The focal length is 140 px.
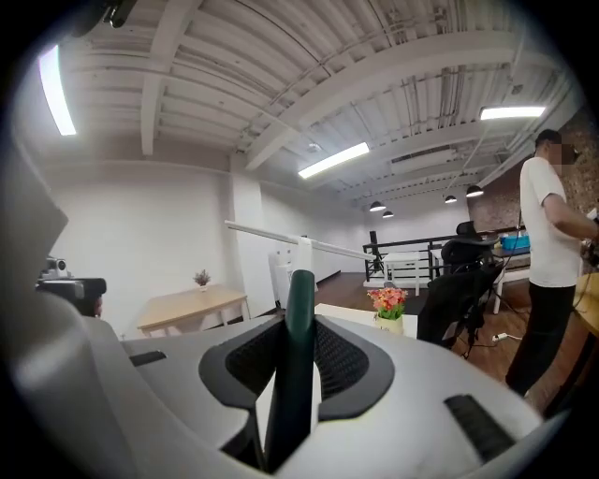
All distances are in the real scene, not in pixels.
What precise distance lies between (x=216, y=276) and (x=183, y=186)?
1.445 metres

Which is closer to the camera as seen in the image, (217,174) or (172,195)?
(172,195)

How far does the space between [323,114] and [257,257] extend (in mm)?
2251

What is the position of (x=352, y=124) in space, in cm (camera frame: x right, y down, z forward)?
(81.4, -181.8, 182.4)

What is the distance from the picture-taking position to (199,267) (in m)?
1.795

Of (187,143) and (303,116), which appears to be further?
(187,143)

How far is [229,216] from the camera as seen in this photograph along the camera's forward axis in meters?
2.193

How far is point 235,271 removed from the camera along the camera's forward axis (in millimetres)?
2201

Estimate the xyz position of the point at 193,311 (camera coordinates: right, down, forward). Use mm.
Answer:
(-911, 611, 947)

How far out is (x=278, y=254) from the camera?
100.44 inches

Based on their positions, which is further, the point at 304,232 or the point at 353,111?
the point at 304,232

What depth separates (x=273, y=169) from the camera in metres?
2.864

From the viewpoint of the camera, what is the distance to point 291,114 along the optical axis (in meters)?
1.404

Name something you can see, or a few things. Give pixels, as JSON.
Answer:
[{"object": "dark green handle", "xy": [295, 346]}, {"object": "long white blade", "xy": [281, 236]}]

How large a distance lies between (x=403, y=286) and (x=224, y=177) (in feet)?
13.543

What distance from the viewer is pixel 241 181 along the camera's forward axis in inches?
85.30

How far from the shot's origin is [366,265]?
307.9cm

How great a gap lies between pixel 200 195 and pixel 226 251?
96.5 centimetres
